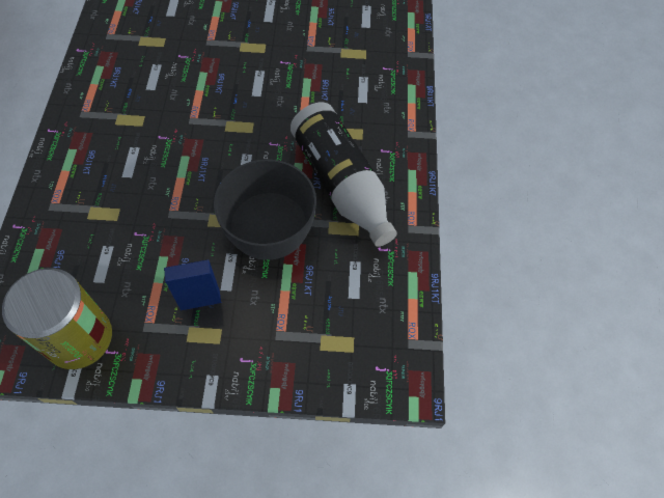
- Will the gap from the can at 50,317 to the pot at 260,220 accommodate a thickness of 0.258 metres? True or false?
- false
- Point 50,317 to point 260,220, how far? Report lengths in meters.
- 0.273 metres
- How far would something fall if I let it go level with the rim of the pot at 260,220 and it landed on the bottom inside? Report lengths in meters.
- 0.055 metres
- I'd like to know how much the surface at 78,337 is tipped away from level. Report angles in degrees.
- 90°
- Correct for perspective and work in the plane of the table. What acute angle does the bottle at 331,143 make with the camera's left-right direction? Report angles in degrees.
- 63°
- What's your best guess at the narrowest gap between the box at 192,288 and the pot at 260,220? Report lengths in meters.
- 0.044 metres
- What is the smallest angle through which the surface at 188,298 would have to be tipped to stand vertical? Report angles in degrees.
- 0°
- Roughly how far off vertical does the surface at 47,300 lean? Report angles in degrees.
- 90°
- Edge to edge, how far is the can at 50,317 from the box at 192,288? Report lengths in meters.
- 0.078 metres
